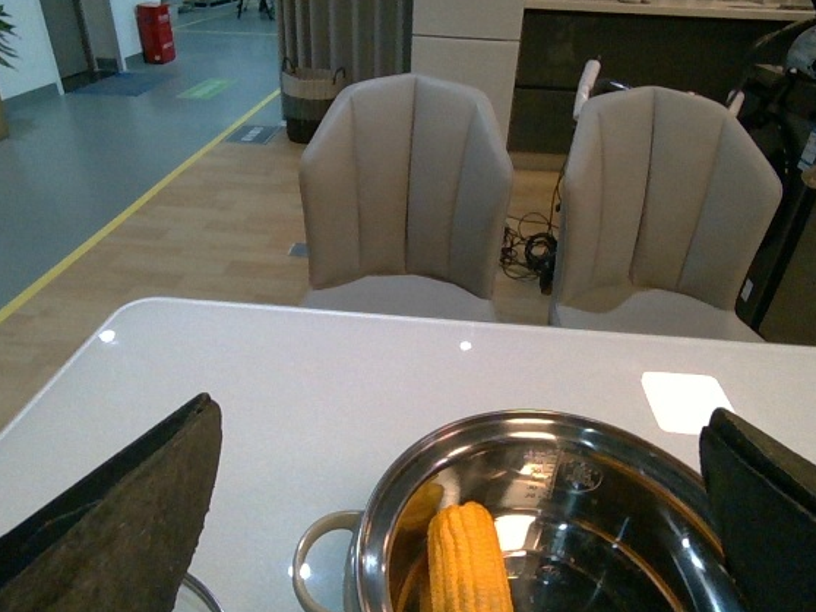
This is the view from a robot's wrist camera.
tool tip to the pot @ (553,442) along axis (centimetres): 22.4
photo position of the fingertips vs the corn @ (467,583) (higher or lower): higher
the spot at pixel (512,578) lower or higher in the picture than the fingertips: lower
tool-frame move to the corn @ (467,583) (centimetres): right 2.9, down 25.1 and forward 13.7
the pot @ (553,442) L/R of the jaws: right
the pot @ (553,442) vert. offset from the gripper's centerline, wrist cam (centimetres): down 22.3
